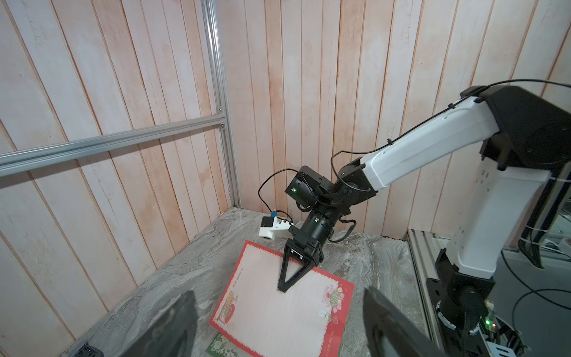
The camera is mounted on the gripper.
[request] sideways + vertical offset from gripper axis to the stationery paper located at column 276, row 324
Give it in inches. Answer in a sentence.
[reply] It's 0.3 inches to the left and 11.0 inches down.
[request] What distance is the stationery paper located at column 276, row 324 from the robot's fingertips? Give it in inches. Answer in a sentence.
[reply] It measures 12.4 inches.
